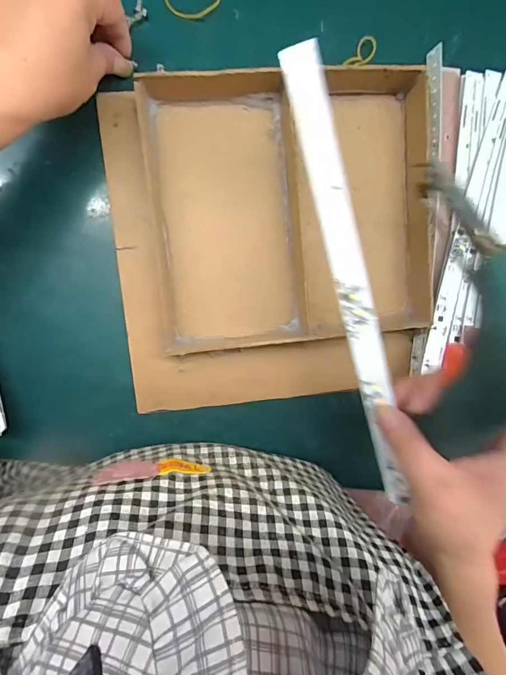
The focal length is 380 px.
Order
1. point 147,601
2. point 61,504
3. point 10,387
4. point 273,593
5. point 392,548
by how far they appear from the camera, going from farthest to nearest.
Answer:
1. point 10,387
2. point 392,548
3. point 61,504
4. point 273,593
5. point 147,601

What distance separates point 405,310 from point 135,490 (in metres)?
0.26

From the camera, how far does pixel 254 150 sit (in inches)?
12.53

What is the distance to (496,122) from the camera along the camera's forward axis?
33.0 centimetres

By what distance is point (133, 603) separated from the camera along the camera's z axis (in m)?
0.13

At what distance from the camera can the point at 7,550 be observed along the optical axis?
0.17 m

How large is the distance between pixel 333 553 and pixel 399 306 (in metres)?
0.21

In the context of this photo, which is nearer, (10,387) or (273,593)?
(273,593)

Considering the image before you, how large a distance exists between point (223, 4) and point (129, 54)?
8.9cm

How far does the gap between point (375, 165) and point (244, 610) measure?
0.33m

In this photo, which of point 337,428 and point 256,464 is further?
point 337,428

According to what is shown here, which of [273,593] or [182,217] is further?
[182,217]

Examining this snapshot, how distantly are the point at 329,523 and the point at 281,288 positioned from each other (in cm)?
18.4

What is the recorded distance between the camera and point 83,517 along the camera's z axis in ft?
0.65

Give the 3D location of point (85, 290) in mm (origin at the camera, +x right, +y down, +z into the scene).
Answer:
(-137, -39, 315)

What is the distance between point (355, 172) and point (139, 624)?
1.115ft

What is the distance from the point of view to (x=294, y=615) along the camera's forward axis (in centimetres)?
17.8

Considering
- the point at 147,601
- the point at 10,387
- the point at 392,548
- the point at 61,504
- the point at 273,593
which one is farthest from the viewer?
the point at 10,387

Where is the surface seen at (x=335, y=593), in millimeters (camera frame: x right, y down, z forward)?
(43, 133, 200)

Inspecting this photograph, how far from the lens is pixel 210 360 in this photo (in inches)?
12.95

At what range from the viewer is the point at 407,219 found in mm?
333

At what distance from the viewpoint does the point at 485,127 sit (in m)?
0.33

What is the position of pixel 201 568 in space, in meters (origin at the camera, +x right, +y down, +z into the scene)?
(-0.018, 0.081, 0.135)
